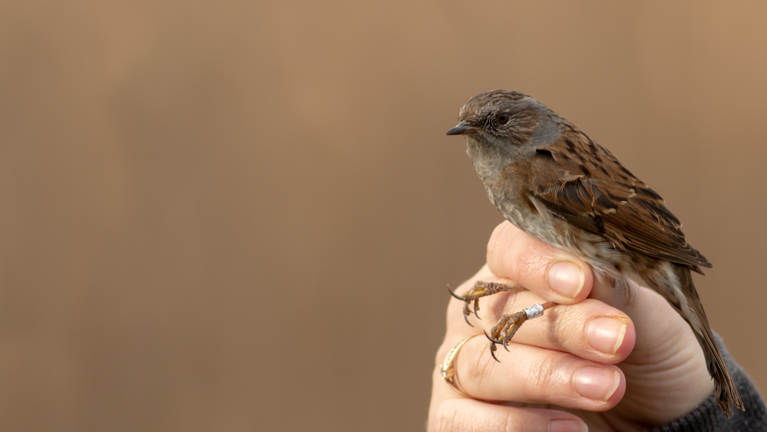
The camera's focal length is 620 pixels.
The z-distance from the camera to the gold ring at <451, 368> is 20.8 cm.
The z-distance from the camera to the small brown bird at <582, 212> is 17.4 cm.
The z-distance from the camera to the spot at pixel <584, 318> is 17.8 cm.
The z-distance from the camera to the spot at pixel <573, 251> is 18.1 cm.
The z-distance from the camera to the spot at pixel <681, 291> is 17.8 cm.
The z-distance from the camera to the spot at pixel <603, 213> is 17.5 cm.
